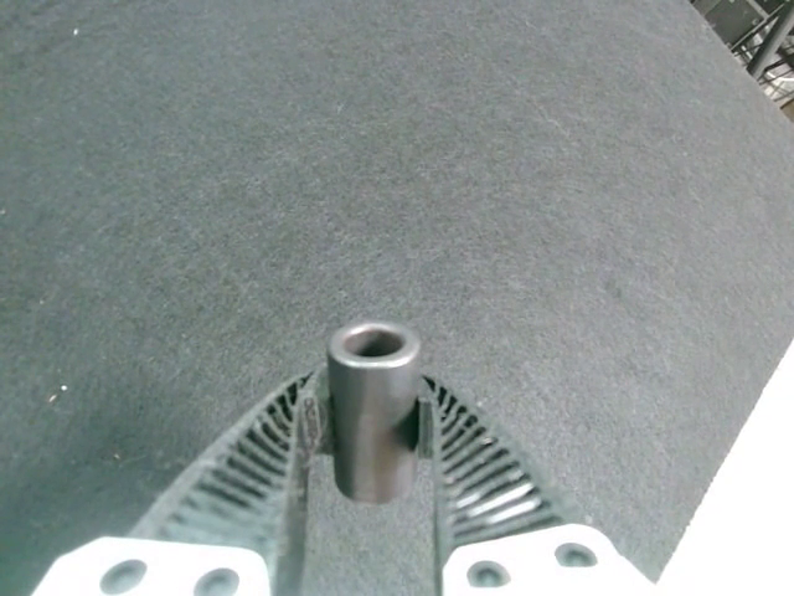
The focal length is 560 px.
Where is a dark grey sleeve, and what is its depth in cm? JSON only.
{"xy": [374, 402], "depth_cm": 11.7}
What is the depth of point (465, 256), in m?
0.22
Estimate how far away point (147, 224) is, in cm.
18.4
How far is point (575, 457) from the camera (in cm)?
21.1
